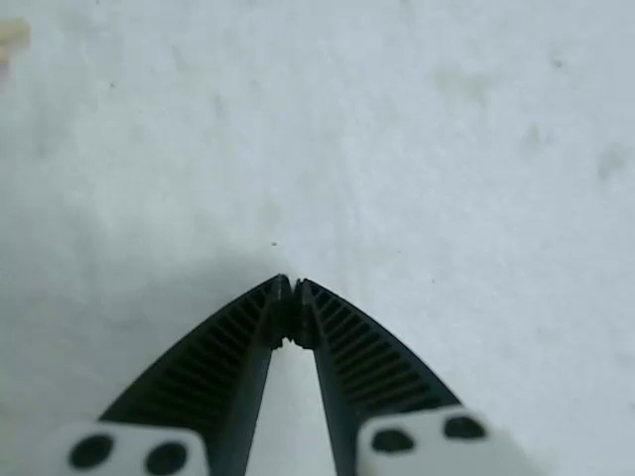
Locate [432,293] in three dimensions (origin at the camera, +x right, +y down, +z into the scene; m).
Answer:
(0.037, 0.019, 0.140)

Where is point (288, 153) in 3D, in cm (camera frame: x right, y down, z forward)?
(-0.7, -2.3, 13.3)

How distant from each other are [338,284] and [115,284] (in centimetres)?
6.3

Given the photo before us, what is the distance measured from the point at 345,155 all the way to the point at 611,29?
10.4cm

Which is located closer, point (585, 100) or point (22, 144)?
point (22, 144)

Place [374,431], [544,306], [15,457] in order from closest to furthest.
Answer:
[374,431], [15,457], [544,306]

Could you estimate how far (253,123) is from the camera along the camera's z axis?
13.1cm

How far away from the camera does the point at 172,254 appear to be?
126mm

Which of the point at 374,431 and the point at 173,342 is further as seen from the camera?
the point at 173,342

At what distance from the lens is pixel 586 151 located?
150mm

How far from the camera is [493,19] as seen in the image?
0.14 m

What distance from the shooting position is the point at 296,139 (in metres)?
0.13

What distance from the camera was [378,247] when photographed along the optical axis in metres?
0.14

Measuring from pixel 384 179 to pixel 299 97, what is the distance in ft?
0.12

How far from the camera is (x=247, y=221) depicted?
0.13 m

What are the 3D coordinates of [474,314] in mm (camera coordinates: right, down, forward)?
(51, 26, 142)

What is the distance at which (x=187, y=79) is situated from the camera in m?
0.13

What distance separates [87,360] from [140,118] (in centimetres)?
6.8

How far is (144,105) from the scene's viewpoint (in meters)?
0.13

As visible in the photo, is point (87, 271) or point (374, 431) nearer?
point (374, 431)

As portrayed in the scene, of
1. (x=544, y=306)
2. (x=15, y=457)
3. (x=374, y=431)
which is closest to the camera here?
(x=374, y=431)

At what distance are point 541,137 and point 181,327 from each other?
12.7 centimetres

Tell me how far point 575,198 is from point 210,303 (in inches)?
4.80
